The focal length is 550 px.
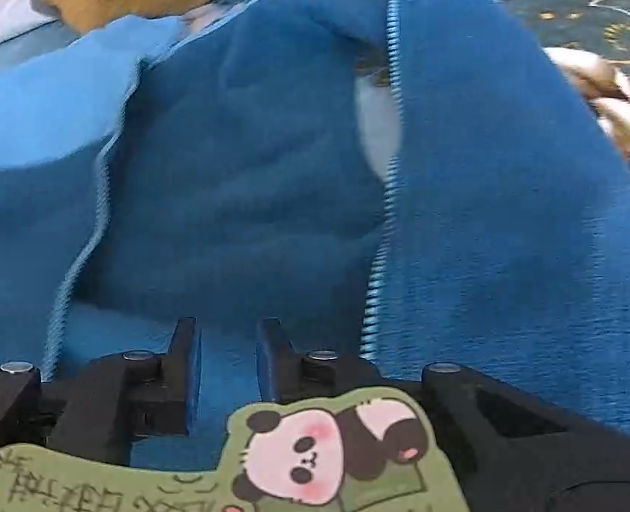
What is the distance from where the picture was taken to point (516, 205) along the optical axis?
189 mm

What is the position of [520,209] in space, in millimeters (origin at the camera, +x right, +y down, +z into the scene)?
(72, -15, 187)

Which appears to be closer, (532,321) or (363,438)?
(363,438)

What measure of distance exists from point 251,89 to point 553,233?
0.219 meters

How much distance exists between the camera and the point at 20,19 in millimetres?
623

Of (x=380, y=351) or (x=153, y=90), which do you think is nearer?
(x=380, y=351)

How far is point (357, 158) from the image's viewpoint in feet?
0.924

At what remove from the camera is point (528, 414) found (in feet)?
0.246

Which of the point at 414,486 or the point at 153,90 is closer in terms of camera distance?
the point at 414,486

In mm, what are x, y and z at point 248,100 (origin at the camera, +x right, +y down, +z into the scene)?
(-39, -93, 325)

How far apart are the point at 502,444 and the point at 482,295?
117 millimetres

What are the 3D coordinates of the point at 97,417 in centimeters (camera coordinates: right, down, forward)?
(-2.9, 2.3, 7.1)

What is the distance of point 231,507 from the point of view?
5.4 cm

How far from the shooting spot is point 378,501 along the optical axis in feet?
0.184

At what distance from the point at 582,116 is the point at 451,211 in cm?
7.3

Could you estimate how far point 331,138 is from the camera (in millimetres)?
290

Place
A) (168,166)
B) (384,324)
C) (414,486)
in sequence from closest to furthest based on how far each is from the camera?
(414,486)
(384,324)
(168,166)

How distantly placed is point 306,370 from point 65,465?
0.148 feet

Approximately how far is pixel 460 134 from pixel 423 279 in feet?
0.226

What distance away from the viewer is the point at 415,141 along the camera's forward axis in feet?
0.736

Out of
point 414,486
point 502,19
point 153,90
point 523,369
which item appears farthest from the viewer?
point 153,90

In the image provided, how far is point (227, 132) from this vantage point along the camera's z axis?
314 millimetres

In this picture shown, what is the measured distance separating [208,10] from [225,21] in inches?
6.29
